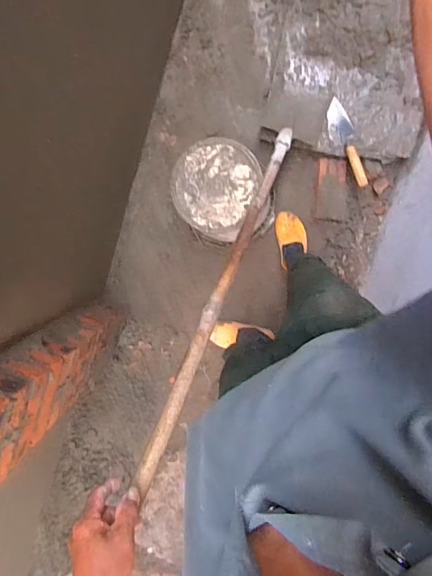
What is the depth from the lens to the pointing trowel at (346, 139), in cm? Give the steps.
Edges: (335, 96), (359, 187)
Actual span across the line of sight ≈ 30.3 cm
Apparent span = √((359 - 335)² + (187 - 96)²) = 94 px
Focal length ≈ 410 px
Distance = focal length × actual span / apparent span = 410 × 30.3 / 94 = 132.2 cm
